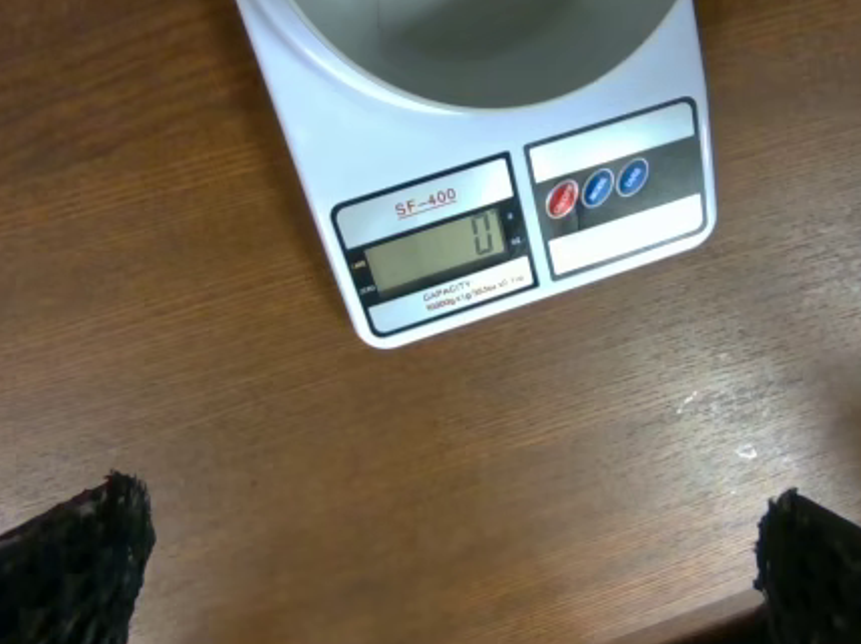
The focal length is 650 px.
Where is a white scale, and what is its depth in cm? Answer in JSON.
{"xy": [480, 55], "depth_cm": 20.2}
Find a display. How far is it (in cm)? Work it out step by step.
Position in the image: (458, 243)
Endpoints: (372, 270), (501, 231)
Apparent span = sqrt((501 - 372)^2 + (270 - 231)^2) = 135 px
Actual span: about 5.1 cm
Distance from the camera = focal length * actual span / apparent span = 650 * 5.1 / 135 = 24.6 cm
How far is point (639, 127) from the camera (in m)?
0.243
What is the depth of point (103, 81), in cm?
22.7
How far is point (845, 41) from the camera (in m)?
0.272
